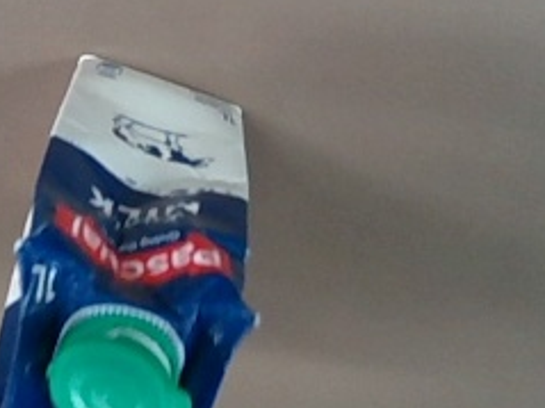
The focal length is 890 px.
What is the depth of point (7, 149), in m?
0.404
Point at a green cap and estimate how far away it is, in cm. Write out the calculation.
Pixel: (117, 363)
Edges: (49, 379), (179, 379)
Apparent size = 179 - 49 = 130 px
Actual size ≈ 3.1 cm
Distance from the camera = focal length * actual size / apparent size = 890 * 3.1 / 130 = 21.2 cm
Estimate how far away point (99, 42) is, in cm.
38.7
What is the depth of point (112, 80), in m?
0.364
